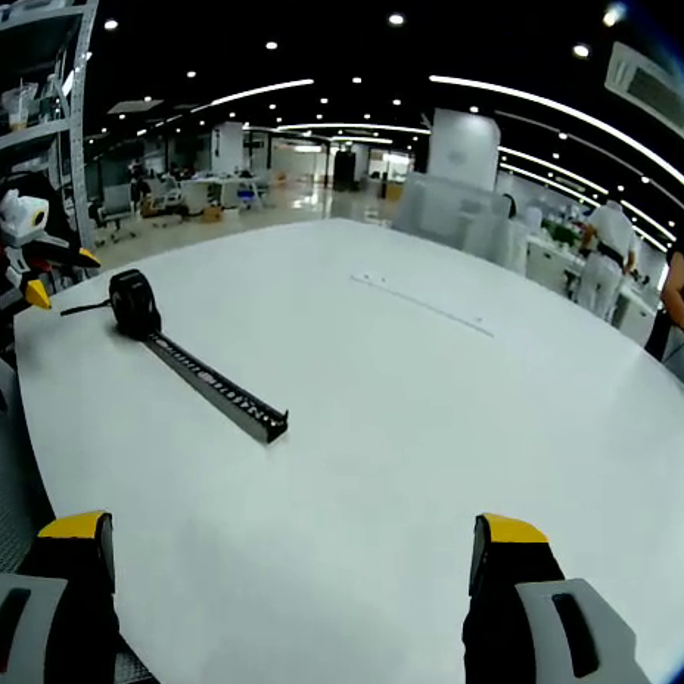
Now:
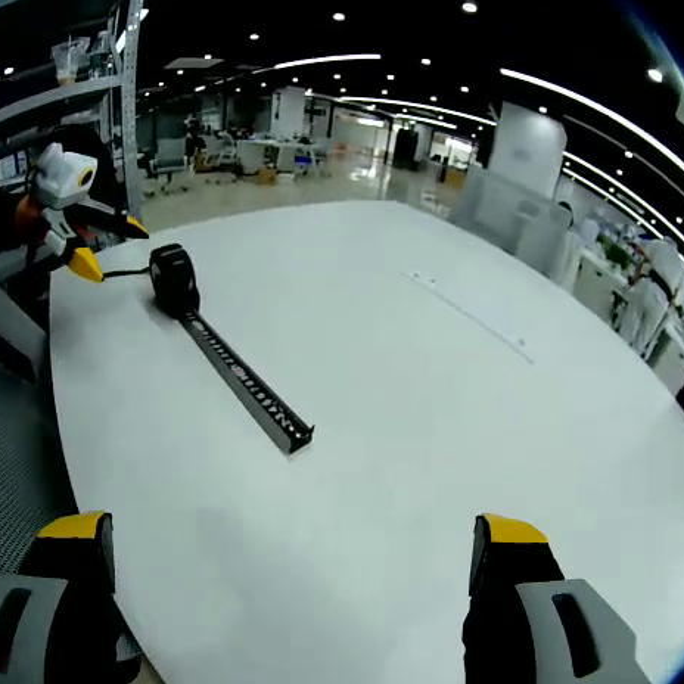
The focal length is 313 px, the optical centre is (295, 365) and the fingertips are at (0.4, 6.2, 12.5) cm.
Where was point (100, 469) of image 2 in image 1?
[78, 481]
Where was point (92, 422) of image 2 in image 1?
[65, 439]
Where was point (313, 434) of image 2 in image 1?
[287, 421]
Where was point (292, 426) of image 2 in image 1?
[266, 416]
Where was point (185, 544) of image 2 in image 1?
[173, 548]
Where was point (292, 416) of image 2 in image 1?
[265, 407]
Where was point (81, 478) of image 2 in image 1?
[59, 492]
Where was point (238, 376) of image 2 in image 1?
[206, 381]
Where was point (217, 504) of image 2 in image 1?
[201, 503]
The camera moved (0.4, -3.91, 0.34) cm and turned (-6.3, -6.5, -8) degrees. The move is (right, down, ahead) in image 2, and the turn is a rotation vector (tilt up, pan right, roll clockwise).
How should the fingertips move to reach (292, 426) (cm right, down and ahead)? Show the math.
In image 1: (266, 416)
Lens distortion: small
Corrected for the turn = (266, 416) rotated by (6.3, 6.5, 8) degrees = (297, 379)
Parallax in y = 379 - 426 = -47 px
Pixels from centre = 379 - 365 = 14 px
Depth = (focal length * move down - pixels from centre * move ahead) / parallax = (313 * (-3.91) - 14 * 0.34) / (-47) = (-1223.83 - 4.76) / (-47) = -1228.59 / (-47) = 26.1 cm
Right of the camera = (x - centre x) * depth / focal length = (292 - 295) * 26.1 / 313 = -0.3 cm
Down from the camera = (y - centre y) * depth / focal length = (426 - 365) * 26.1 / 313 = 5.1 cm
Offset = (right, down, depth) - fingertips = (-0.3, 5.1, 26.1) - (0.4, 6.2, 12.5) = (-0.7, -1.1, 13.6) cm
If I closed now, would that point be between the fingertips? no
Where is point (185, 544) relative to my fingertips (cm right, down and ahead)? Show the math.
In image 1: (173, 548)
Lens distortion: too large to triangulate
Depth by eye: about 19.4 cm
Right of the camera: about -8.2 cm
Down from the camera: about 13.3 cm
Offset = (right, down, depth) - fingertips = (-8.2, 13.3, 19.4) - (0.4, 6.2, 12.5) = (-8.6, 7.1, 6.9) cm
If I closed now, would that point be between the fingertips? no
